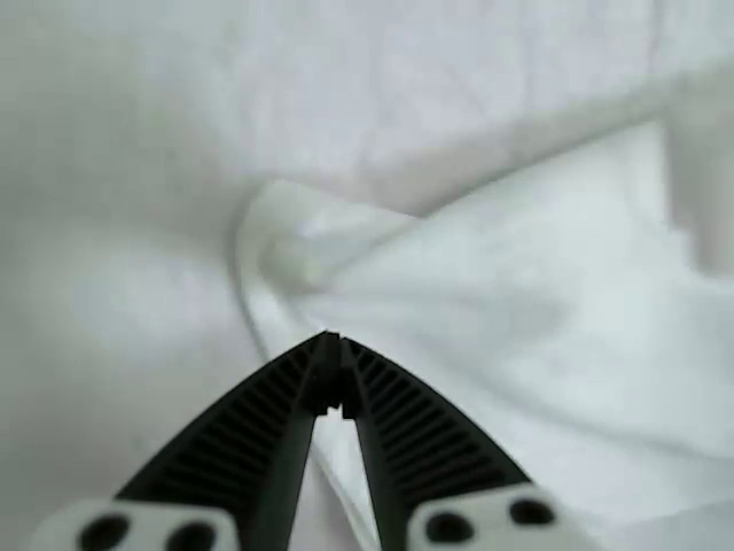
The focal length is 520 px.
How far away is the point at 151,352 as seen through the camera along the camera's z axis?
0.508ft

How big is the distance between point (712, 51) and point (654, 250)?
0.170ft

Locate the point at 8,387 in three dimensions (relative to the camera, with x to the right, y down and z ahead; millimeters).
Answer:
(-109, 34, 159)

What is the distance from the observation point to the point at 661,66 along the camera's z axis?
0.400 feet

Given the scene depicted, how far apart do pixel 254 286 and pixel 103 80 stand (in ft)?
0.201

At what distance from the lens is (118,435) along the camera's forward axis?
0.556 feet

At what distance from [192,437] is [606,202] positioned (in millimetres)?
115

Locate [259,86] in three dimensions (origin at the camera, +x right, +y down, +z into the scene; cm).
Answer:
(-2.5, -4.4, 12.2)

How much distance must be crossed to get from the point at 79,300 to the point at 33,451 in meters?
0.065

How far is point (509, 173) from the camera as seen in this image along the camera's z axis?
13.3cm

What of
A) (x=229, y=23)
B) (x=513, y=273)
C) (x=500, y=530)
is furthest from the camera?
(x=513, y=273)

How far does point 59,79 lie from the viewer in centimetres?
12.0

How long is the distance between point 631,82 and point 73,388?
0.578 ft

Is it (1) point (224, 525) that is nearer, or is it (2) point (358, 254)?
(1) point (224, 525)

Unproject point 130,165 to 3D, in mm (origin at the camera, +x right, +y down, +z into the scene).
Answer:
(-59, -27, 129)

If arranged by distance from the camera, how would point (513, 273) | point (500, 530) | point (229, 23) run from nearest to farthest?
point (500, 530), point (229, 23), point (513, 273)

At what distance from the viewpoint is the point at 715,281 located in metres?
0.149

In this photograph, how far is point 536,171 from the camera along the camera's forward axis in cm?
13.3

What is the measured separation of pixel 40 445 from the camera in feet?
0.558

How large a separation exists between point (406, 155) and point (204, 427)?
0.257ft

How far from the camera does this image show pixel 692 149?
13.1 centimetres

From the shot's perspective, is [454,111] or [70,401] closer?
[454,111]
